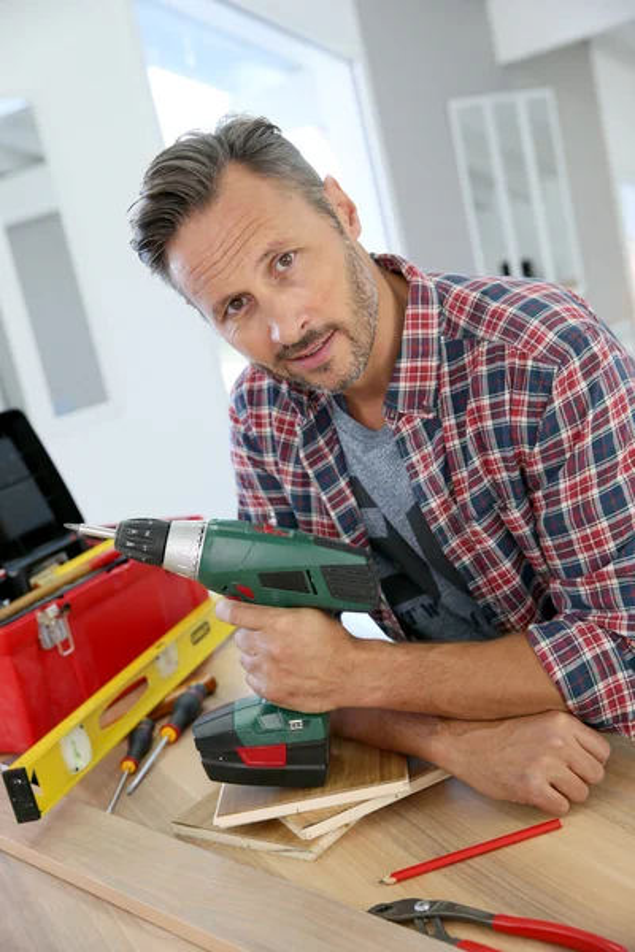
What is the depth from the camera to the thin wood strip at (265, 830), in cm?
91.3
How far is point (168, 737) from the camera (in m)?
1.206
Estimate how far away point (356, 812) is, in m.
0.881
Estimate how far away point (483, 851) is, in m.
0.812
